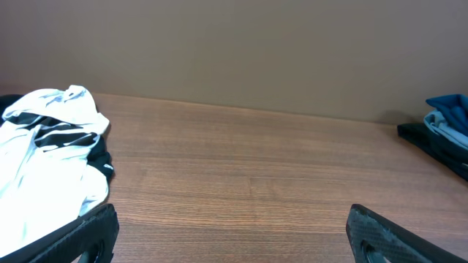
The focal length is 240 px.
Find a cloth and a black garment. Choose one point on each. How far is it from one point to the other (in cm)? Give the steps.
Cloth: at (54, 187), depth ≈ 29.6 cm
Black garment: at (450, 154), depth ≈ 51.6 cm
Gap in the image plane ≈ 70.4 cm
Depth gap = 51.6 - 29.6 = 22.0 cm
Distance = √(gap in the image plane² + depth gap²) = √(70.4² + 22.0²) = 73.8 cm
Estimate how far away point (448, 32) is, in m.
0.552
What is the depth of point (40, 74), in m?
0.553
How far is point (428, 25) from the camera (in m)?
0.540
